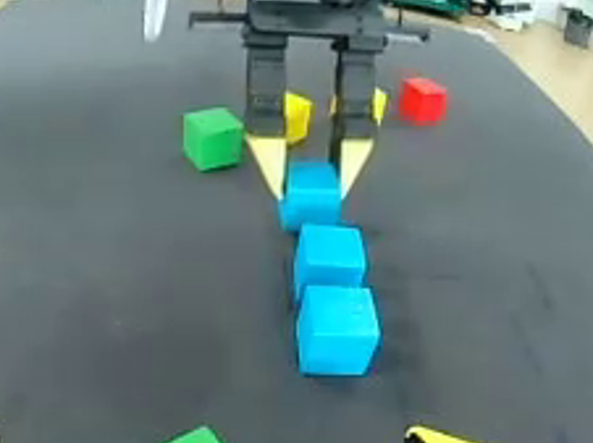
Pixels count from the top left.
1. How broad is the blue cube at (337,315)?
The physical width of the blue cube at (337,315) comes out to 3.5 cm.
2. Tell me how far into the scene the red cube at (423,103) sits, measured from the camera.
The range from the camera to the red cube at (423,103) is 44.6 cm.
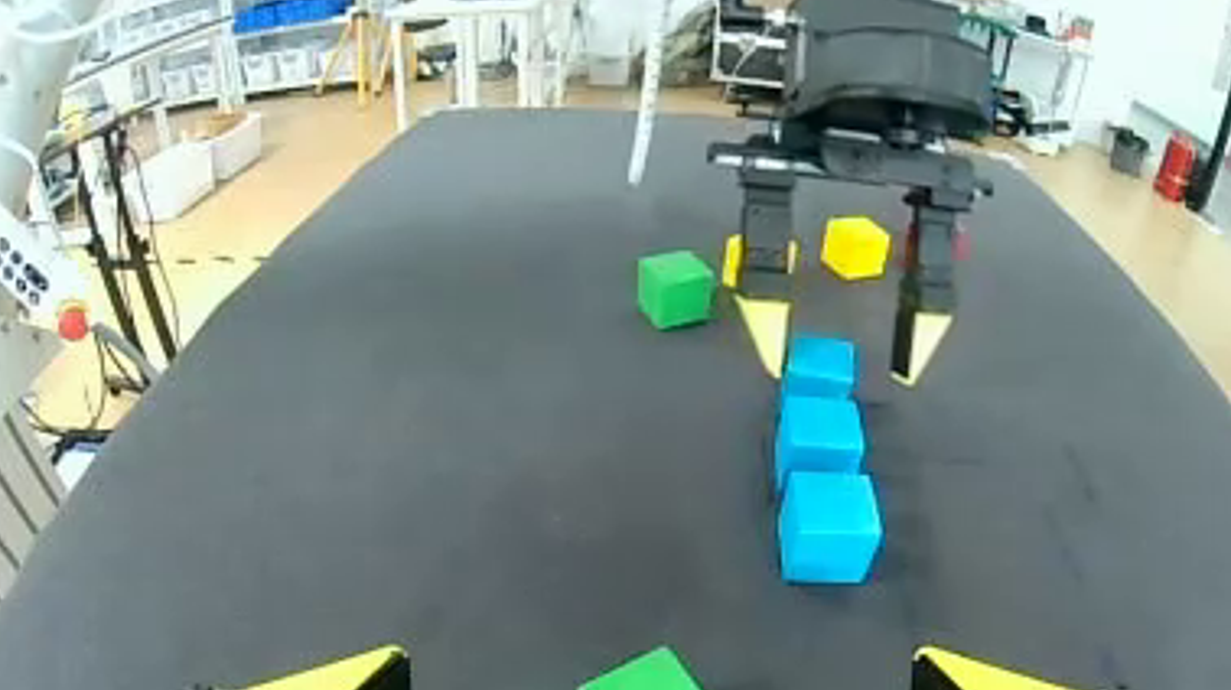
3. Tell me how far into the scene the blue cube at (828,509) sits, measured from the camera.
The range from the camera to the blue cube at (828,509) is 23.6 cm.
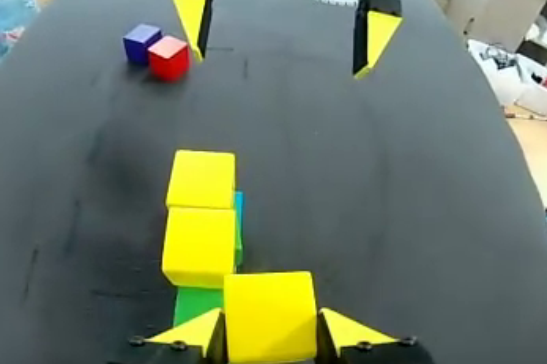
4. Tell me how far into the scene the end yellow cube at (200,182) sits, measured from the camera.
The range from the camera to the end yellow cube at (200,182) is 15.7 cm.
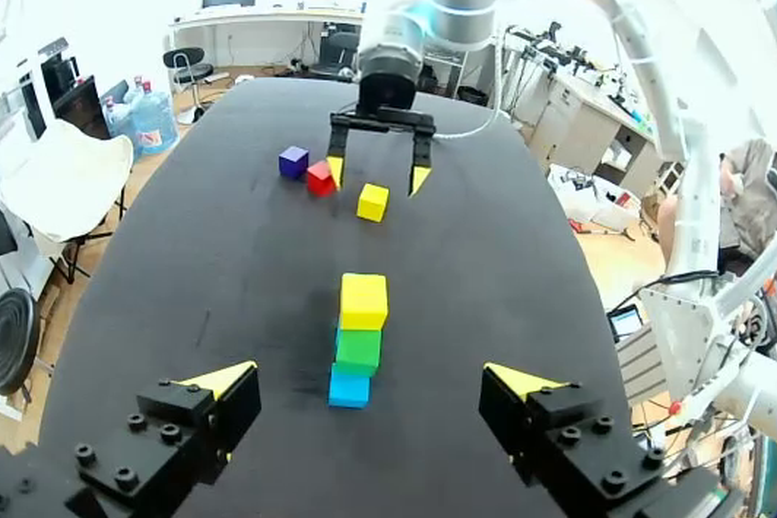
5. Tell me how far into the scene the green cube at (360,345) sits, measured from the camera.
The range from the camera to the green cube at (360,345) is 21.6 cm.
